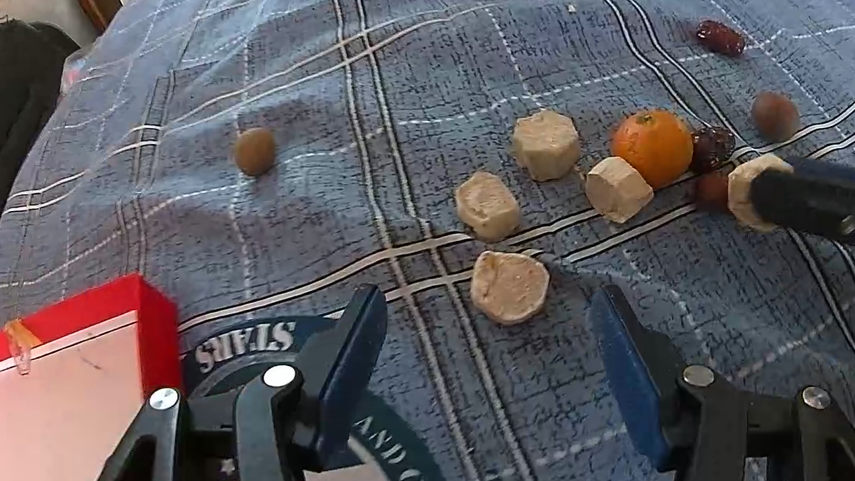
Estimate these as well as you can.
true width of the pale cut fruit chunk seen at <507, 282> (cm) = 2.5
depth at the pale cut fruit chunk seen at <507, 282> (cm) = 13.7
